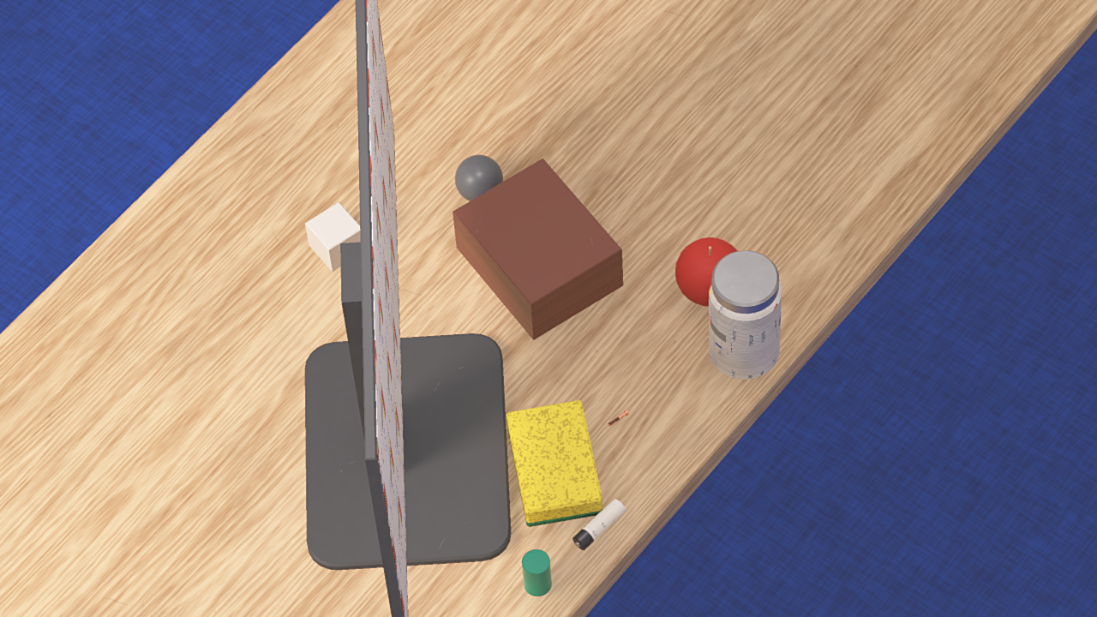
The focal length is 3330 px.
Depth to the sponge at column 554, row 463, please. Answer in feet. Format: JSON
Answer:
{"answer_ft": 9.1}
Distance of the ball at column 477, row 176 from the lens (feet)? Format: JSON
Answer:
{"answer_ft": 9.6}
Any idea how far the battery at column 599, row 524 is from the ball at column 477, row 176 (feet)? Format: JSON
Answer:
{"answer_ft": 1.2}
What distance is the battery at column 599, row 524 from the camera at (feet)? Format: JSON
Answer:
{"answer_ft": 9.0}
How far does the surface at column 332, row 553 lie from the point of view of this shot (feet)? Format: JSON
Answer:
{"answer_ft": 9.0}
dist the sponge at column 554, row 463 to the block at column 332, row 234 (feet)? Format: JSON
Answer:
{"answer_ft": 1.0}
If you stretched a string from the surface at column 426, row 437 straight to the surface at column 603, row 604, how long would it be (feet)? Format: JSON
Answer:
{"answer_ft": 2.5}
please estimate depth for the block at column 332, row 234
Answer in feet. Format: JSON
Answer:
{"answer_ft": 9.5}
